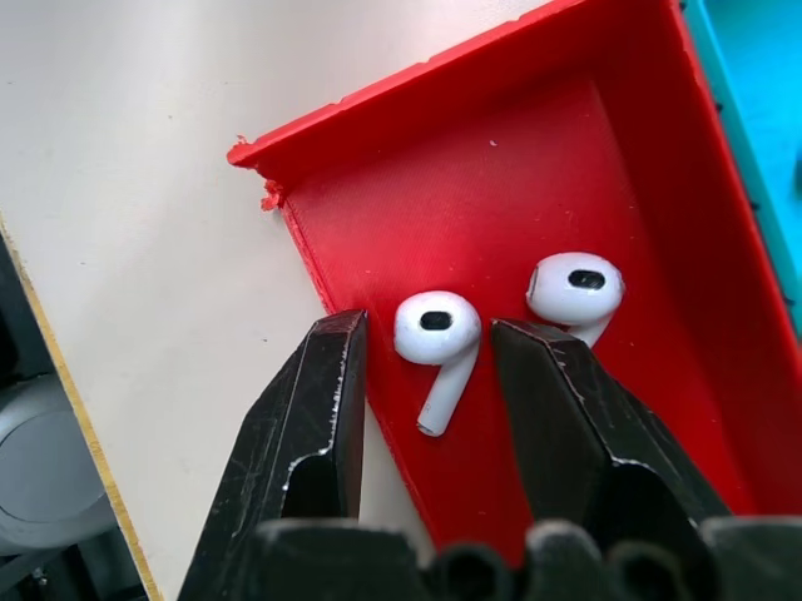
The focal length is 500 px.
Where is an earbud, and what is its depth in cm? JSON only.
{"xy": [439, 326], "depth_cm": 9.8}
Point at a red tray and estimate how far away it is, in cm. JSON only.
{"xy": [560, 132], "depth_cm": 10.2}
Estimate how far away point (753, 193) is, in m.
0.075
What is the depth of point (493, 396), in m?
0.107
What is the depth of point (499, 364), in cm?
9.9
